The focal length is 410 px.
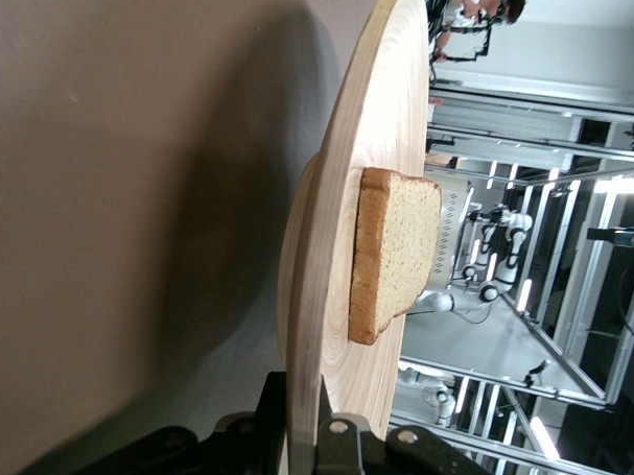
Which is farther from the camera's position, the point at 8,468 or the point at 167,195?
the point at 167,195

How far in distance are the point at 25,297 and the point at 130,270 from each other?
0.031m

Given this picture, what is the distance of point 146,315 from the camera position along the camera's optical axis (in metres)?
0.125

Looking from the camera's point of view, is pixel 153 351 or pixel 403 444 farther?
pixel 153 351

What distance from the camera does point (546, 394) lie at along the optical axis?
195.4 cm

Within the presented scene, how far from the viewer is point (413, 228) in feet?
0.697

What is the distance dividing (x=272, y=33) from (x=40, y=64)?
11.8 centimetres

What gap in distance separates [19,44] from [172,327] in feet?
0.309

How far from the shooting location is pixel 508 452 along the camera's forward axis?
137.7cm

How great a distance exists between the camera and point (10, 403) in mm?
84

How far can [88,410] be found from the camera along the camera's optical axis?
0.352ft

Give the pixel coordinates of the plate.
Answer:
[339, 248]

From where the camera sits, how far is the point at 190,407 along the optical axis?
0.543 ft

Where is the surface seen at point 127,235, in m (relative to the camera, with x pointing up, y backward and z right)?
(0.001, -0.110, -0.051)

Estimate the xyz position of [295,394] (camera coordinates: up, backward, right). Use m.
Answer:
(-0.041, -0.105, -0.006)

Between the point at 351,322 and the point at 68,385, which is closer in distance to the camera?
the point at 68,385

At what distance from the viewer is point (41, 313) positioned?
0.288 ft

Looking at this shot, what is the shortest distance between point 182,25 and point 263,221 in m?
0.108
